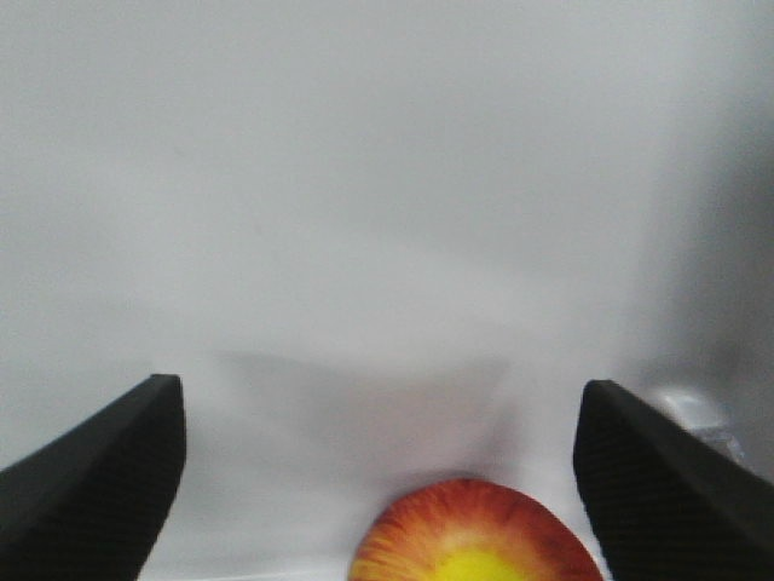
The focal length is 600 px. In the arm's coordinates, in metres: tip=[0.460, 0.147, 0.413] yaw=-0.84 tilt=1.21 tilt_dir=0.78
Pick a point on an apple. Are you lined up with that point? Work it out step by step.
Apple: at (461, 529)
Going straight down, the gripper lands at: (415, 572)
Gap right in the image ≈ 0.014 m
Gap up in the image ≈ 0.010 m
Image right, in the arm's axes = (cos(yaw), sin(yaw)) = (cos(-0.84), sin(-0.84)) = (0.667, -0.745)
Image up, in the arm's axes = (-sin(yaw), cos(yaw)) = (0.745, 0.667)
Move = gap right · image right + gap up · image up = 0.014 · (0.667, -0.745) + 0.010 · (0.745, 0.667) = (0.017, -0.004) m
Target = tip + move = (0.460, 0.147) + (0.017, -0.004) = (0.477, 0.143) m
Distance to move = √(0.017² + (-0.004)²) = 0.017 m
Lined up (within 0.02 m)? 0.017 < 0.02, so yes
